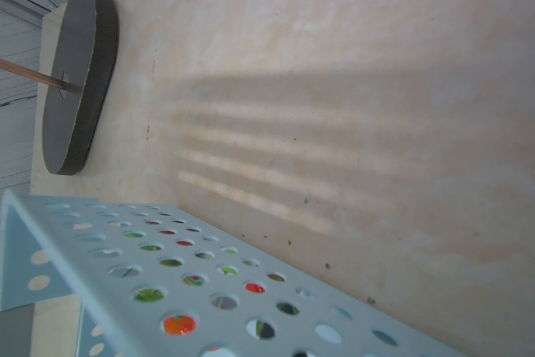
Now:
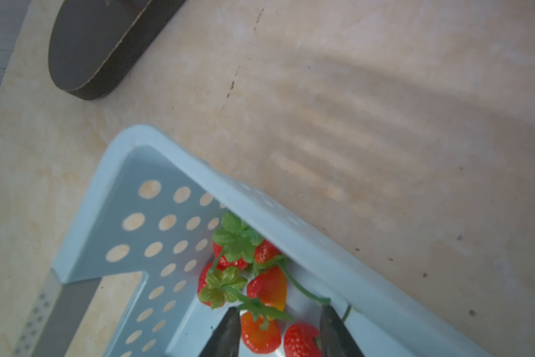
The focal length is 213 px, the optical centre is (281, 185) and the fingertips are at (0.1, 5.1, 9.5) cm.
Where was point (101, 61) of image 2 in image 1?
[67, 143]
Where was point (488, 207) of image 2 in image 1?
[319, 166]
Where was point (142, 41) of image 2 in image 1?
[91, 117]
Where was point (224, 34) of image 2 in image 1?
[137, 91]
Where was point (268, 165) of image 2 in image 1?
[178, 184]
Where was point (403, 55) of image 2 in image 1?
[241, 59]
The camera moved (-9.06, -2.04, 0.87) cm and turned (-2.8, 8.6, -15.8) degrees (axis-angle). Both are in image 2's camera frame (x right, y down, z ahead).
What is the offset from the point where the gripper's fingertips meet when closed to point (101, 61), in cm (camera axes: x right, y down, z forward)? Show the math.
In image 1: (67, 143)
Lens distortion: small
With the camera's turn undone = (67, 143) rotated by (2.8, -8.6, 15.8) degrees = (13, 49)
Shift in x = 13 - 101 = -88 px
Pixels from centre = 13 - 281 = -268 px
Depth = (focal length · move right - pixels from centre · move ahead) / shift = (213 · (-9.06) - (-268) · 0.87) / (-88) = (-1929.78 - (-233.16)) / (-88) = -1696.62 / (-88) = 19.3 cm
Right of the camera ≈ -16.4 cm
Down from the camera ≈ -10.5 cm
Offset = (right, down, depth) - fingertips = (-16.4, -10.5, 19.3) - (0.1, 5.1, 9.5) = (-16.5, -15.6, 9.8) cm
If I closed now, would that point be between the fingertips? no
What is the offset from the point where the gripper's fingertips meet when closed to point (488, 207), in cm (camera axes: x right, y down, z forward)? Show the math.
In image 1: (319, 166)
Lens distortion: small
With the camera's turn undone = (319, 166) rotated by (2.8, -8.6, 15.8) degrees = (292, 163)
Shift in x = 292 - 488 = -196 px
Pixels from centre = 292 - 281 = 11 px
Depth = (focal length · move right - pixels from centre · move ahead) / shift = (213 · (-9.06) - 11 · 0.87) / (-196) = (-1929.78 - 9.57) / (-196) = -1939.35 / (-196) = 9.9 cm
Right of the camera = (x - centre x) · depth / focal length = (488 - 281) · 9.9 / 213 = 9.6 cm
Down from the camera = (y - centre y) · depth / focal length = (207 - 185) · 9.9 / 213 = 1.0 cm
Offset = (right, down, depth) - fingertips = (9.6, 1.0, 9.9) - (0.1, 5.1, 9.5) = (9.5, -4.1, 0.4) cm
If I closed now, would that point be between the fingertips? no
